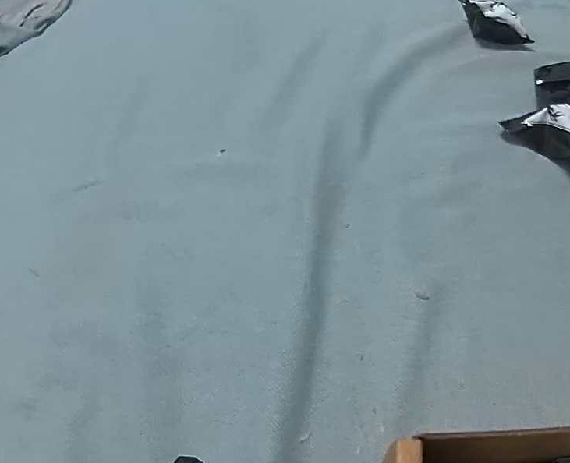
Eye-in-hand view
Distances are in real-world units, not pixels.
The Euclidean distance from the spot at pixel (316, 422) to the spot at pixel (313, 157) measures 15.8cm.
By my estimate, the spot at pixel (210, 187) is 28.7cm from the camera.
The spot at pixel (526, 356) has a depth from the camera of 19.5cm.
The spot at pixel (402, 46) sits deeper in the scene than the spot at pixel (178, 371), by 14.6cm.
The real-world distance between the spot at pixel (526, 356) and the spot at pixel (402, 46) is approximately 26.8cm.
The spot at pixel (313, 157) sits 29.0cm from the camera.
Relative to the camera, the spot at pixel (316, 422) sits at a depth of 19.3cm.
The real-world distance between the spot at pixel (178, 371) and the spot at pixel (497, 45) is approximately 34.8cm.
